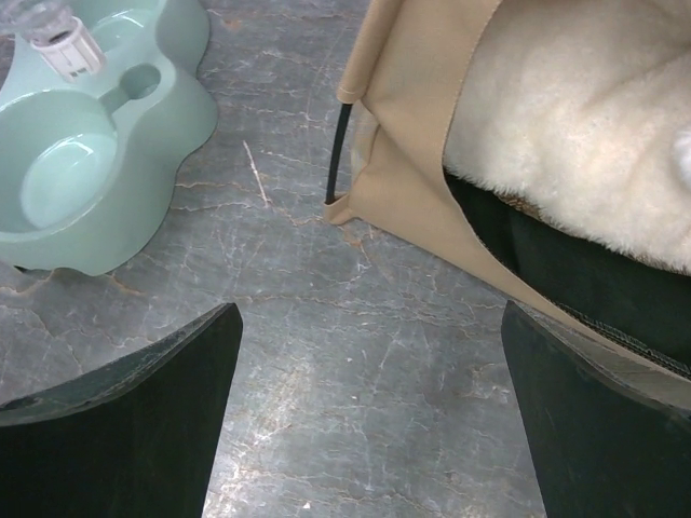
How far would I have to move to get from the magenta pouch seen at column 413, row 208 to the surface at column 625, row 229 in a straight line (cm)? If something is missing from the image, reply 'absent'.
absent
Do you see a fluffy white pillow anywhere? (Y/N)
Y.
